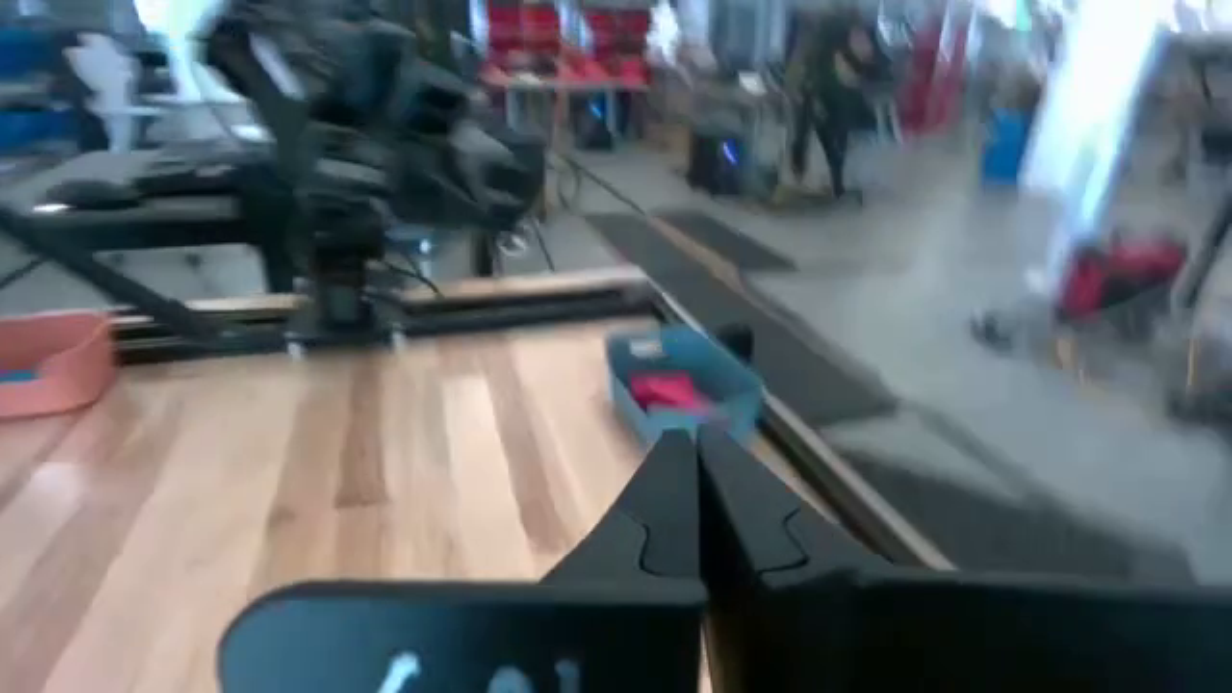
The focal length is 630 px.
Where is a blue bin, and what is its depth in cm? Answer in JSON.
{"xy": [674, 347], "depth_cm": 68.7}
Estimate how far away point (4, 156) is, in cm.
329.0
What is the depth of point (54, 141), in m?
3.328
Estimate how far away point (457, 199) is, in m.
0.487
